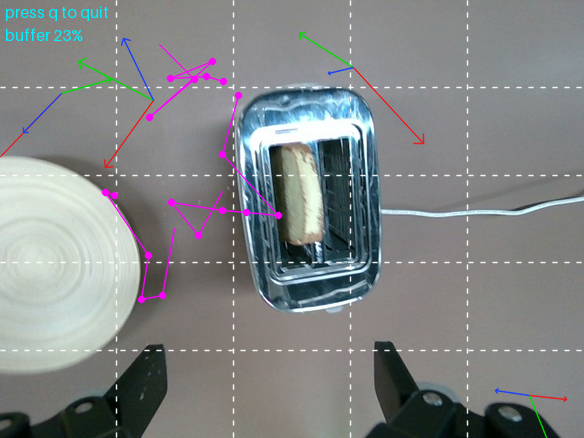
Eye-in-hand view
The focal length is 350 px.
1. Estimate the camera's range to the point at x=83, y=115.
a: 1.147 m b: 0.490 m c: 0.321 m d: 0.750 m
b
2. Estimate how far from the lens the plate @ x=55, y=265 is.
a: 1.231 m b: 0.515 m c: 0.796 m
b
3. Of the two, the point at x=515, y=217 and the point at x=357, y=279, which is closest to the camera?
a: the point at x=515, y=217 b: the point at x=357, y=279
b
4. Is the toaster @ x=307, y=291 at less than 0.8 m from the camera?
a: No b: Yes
b
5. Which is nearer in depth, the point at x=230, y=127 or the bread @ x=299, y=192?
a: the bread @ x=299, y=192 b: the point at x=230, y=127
a
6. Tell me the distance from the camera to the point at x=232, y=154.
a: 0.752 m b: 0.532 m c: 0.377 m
b
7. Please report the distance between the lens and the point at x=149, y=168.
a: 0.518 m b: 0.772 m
a
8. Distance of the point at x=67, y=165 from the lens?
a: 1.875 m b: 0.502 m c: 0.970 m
b
